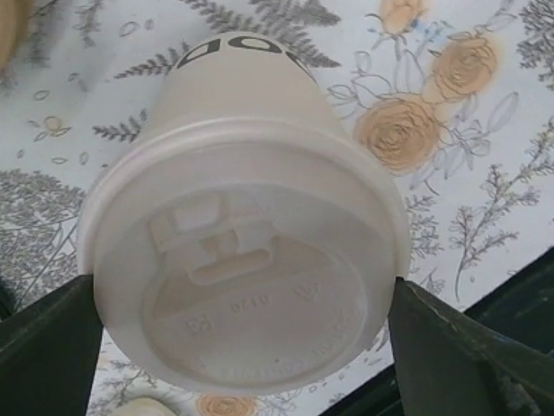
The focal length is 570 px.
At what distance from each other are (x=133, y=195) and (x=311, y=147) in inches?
1.65

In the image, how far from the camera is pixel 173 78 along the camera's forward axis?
0.200 m

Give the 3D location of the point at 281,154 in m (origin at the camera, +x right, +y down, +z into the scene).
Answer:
(0.001, -0.012, 0.128)

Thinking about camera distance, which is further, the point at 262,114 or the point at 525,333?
the point at 525,333

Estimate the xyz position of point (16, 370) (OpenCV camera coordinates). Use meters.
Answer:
(-0.043, 0.027, 0.091)

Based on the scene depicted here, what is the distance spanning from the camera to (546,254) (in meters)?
0.313

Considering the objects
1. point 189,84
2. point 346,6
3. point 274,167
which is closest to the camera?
point 274,167

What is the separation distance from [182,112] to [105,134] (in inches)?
5.08

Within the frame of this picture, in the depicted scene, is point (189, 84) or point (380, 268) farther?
point (189, 84)

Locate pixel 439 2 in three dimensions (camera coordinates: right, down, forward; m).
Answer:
(0.066, -0.084, 0.235)

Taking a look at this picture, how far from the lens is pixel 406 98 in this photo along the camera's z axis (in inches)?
10.16

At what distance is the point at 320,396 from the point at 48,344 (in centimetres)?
29.2

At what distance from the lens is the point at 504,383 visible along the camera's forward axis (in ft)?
0.273

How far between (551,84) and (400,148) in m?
0.071

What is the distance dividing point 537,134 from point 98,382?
0.292 m

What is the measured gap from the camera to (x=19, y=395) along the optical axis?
0.091m

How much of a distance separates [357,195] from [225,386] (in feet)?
0.225

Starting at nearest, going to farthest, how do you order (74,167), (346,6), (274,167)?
1. (274,167)
2. (346,6)
3. (74,167)

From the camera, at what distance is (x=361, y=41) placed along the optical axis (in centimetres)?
24.3

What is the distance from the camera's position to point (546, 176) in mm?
283

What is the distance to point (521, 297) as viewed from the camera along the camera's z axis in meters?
0.330

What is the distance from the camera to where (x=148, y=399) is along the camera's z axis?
359mm

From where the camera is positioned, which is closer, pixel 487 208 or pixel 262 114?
pixel 262 114
